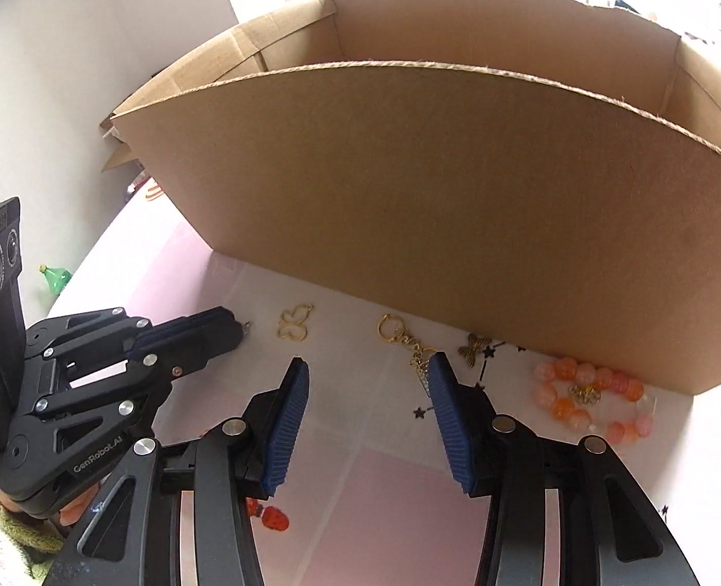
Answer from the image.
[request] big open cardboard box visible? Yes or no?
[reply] yes
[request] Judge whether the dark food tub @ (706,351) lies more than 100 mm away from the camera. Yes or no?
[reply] no dark food tub in this image
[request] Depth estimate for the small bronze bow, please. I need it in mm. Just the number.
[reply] 141
